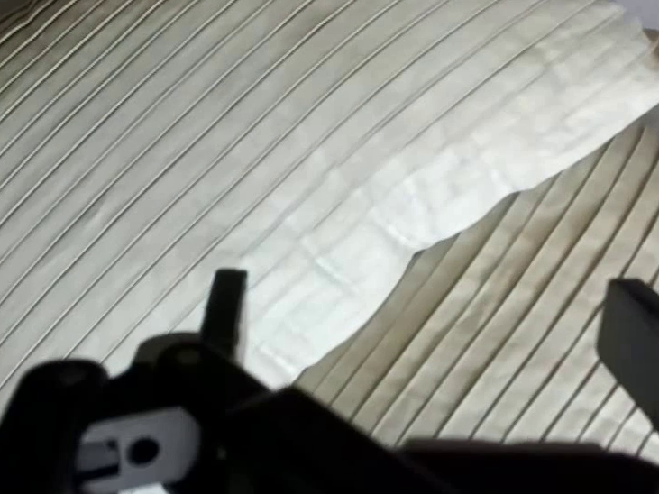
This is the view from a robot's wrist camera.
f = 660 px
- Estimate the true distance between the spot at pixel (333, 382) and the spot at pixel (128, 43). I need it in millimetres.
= 211
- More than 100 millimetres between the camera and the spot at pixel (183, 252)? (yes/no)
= Yes.
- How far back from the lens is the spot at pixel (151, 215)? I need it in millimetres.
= 293
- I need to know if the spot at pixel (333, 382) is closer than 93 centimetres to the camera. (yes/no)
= Yes.
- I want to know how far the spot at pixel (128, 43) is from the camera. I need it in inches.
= 12
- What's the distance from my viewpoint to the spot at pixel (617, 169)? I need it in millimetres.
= 404
